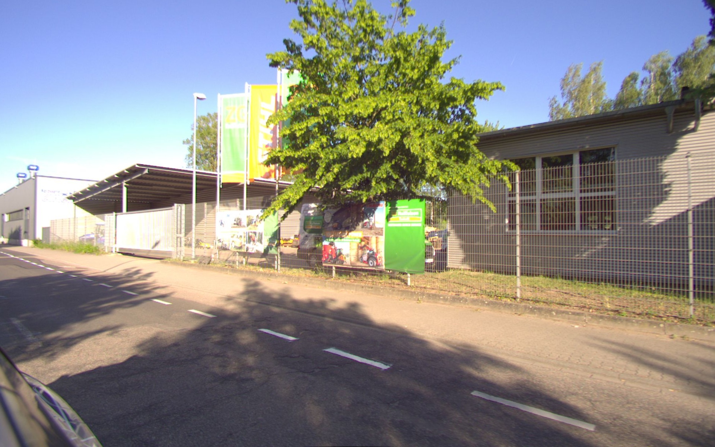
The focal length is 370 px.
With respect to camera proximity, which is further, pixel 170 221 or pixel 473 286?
pixel 170 221

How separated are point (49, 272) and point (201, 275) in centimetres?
770

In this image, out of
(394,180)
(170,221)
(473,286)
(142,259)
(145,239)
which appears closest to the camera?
(394,180)

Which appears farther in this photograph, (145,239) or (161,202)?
(161,202)

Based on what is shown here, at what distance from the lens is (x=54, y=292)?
32.7 feet

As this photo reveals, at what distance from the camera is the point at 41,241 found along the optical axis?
3889cm

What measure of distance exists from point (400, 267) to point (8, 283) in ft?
41.0

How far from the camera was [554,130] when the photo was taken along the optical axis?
35.0 ft

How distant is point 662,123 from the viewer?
9.23 metres

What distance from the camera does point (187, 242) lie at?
1643cm

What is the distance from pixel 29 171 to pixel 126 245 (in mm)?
35613

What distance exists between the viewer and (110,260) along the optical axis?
21440 mm

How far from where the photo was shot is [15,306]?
8.00m

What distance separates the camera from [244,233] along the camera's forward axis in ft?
44.2

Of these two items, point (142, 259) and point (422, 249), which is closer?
point (422, 249)

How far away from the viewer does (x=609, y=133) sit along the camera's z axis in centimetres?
995

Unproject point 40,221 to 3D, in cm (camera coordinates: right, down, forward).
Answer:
(-3259, -13, 3893)

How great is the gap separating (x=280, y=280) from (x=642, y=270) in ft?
31.9

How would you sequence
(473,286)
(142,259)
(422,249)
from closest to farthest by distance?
1. (422,249)
2. (473,286)
3. (142,259)

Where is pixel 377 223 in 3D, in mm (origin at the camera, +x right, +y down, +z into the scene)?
(648, 31, 9451)

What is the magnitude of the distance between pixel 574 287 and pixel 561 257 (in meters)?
1.53

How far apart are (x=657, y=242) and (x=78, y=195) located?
138 feet

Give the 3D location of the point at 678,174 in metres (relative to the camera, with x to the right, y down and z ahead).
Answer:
(7.95, -1.12, 9.04)
